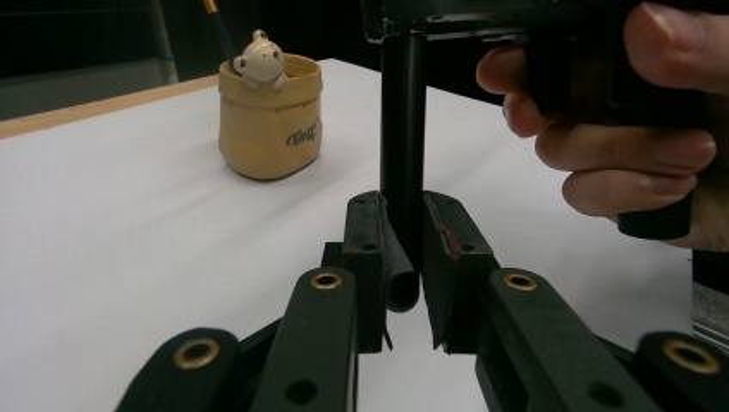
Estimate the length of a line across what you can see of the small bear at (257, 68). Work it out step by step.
Actual size ≈ 3.0 cm
Opposite edges: (245, 81), (278, 49)
Size in the image = √((278 − 245)² + (81 − 49)²) = 46 px
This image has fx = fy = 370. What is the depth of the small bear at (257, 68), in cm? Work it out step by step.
Distance from the camera = focal length × actual size / size in the image = 370 × 3.0 / 46 = 24.1 cm
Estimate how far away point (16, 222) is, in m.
0.236
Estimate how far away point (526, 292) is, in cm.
6.4
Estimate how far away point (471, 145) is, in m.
0.378
